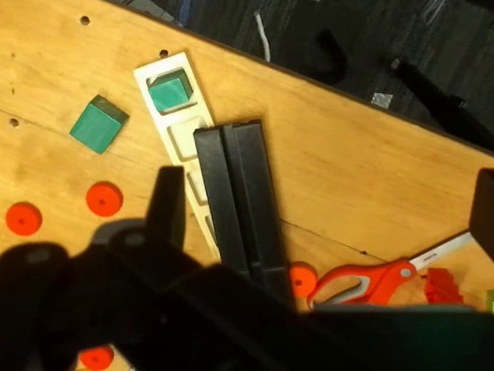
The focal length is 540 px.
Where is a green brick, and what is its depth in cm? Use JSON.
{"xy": [98, 125], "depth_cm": 51.8}
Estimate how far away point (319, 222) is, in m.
0.556
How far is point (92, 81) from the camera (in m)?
0.535
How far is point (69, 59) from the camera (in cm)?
53.0
